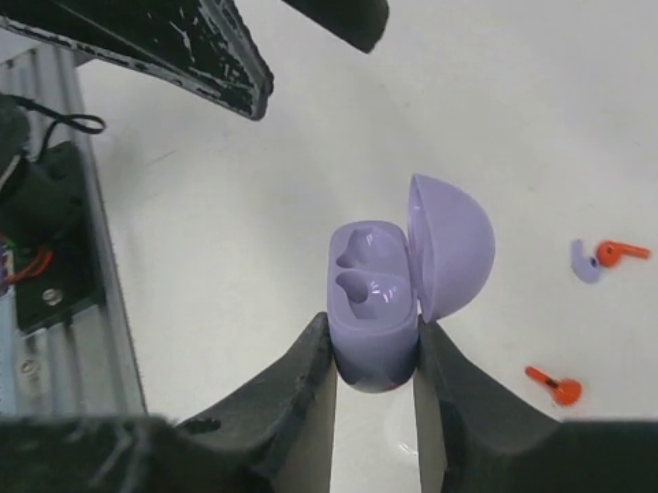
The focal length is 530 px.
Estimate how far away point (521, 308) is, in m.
0.336
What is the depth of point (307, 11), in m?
0.187
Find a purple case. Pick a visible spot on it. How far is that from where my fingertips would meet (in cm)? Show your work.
Where the fingertips would meet: at (377, 325), depth ≈ 14.9 cm
Purple case: at (385, 271), depth ≈ 12.9 cm
Ahead = object depth - fingertip depth = 12.9 - 14.9 = -2.0 cm
Right of the fingertips ≈ 0.2 cm
Down from the fingertips ≈ -1.5 cm
Total distance = √(ahead² + right² + down²) = √((-2.0)² + 0.2² + (-1.5)²) = 2.5 cm
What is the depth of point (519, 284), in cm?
34.5
